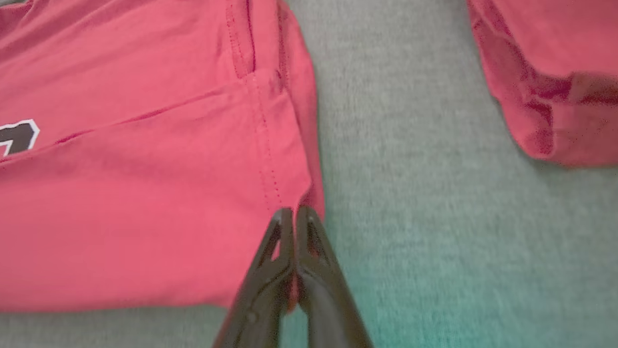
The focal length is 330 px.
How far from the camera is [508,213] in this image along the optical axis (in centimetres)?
11.9

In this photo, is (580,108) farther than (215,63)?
No

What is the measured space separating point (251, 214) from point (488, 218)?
0.086m

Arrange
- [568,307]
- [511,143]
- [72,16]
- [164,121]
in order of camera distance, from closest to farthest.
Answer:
[568,307] → [511,143] → [164,121] → [72,16]

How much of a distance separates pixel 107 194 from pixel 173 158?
3.5 centimetres

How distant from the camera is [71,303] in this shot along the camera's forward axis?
0.402 feet

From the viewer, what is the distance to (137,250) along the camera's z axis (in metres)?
0.129

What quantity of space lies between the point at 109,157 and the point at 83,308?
0.067 meters

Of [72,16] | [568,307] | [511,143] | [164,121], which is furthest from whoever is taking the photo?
[72,16]

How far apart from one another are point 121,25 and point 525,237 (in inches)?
9.38

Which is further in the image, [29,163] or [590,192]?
[29,163]

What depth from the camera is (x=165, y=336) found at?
117mm

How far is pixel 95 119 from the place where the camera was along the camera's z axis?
164 millimetres

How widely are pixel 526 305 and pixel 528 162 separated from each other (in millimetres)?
52

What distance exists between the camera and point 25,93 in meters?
0.187

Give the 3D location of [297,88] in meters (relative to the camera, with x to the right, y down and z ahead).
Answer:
(-0.005, -0.038, 0.151)

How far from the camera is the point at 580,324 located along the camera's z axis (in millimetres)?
102

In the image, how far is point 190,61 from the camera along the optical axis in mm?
174

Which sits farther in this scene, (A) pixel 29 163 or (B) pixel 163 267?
(A) pixel 29 163

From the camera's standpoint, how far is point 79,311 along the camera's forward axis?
0.413ft

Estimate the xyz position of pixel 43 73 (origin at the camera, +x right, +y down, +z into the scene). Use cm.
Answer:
(-16.0, -6.1, 18.9)

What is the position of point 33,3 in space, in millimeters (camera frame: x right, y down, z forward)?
(-204, -128, 233)

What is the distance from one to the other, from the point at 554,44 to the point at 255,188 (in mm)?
118
